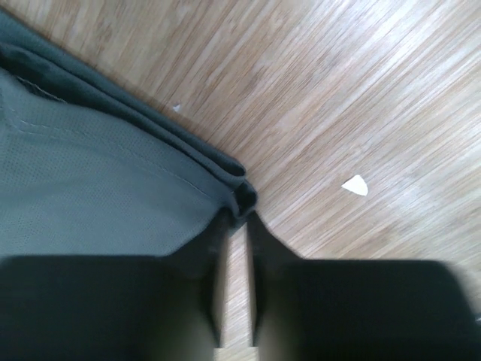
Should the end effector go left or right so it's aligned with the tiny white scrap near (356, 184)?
Hmm, right.
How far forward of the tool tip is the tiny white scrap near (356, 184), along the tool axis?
Approximately 0.7 centimeters.
